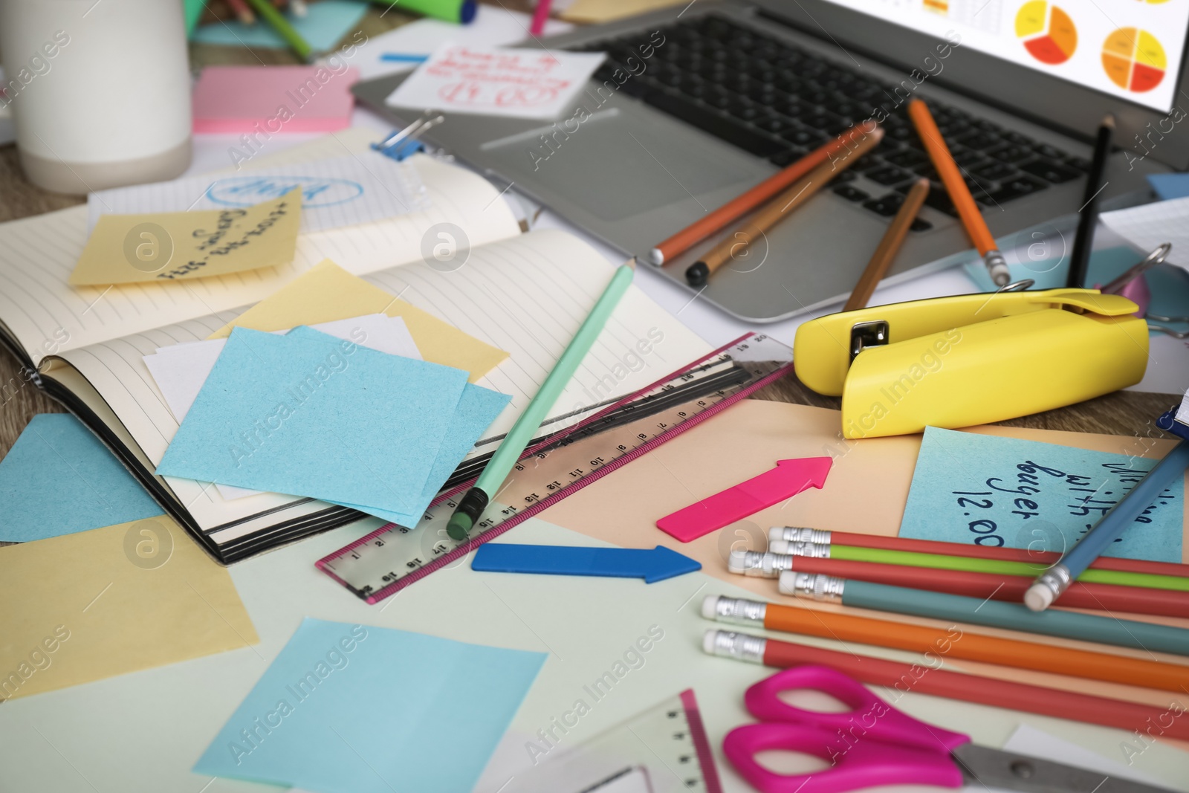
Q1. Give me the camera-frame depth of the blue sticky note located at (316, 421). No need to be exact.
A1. 41 centimetres

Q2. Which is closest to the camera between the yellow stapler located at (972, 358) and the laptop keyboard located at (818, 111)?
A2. the yellow stapler

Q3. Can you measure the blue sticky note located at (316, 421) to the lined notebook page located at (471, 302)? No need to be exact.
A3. 8 centimetres

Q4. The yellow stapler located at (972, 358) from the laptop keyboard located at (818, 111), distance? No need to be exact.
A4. 22 centimetres

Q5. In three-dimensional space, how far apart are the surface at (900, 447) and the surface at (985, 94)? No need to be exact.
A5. 23 centimetres

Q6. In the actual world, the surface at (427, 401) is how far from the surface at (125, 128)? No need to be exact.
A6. 20 centimetres

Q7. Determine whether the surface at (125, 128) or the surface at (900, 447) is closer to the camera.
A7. the surface at (900, 447)

